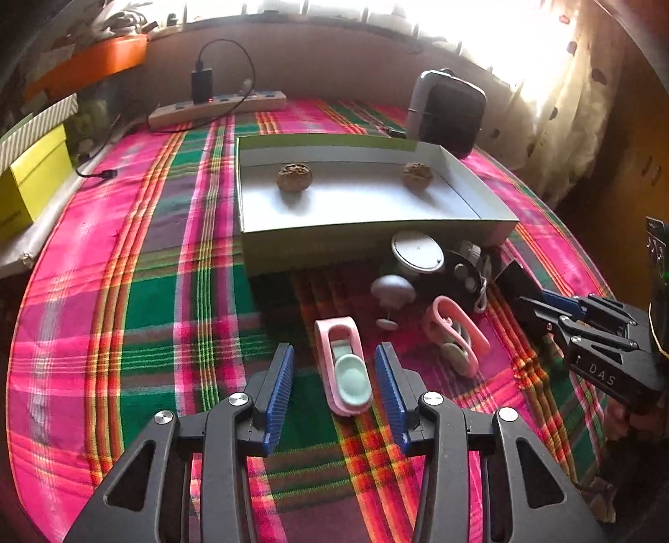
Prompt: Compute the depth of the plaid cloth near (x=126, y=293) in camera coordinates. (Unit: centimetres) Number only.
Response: 13.0

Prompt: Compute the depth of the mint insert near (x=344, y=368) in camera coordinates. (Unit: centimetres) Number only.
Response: 10.8

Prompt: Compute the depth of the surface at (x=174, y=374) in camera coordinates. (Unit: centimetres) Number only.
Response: 11.0

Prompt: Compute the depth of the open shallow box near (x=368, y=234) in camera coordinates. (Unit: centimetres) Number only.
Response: 15.3

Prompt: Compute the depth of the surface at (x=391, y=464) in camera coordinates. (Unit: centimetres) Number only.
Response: 10.0

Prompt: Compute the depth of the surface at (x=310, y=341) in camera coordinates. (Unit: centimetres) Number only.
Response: 13.6

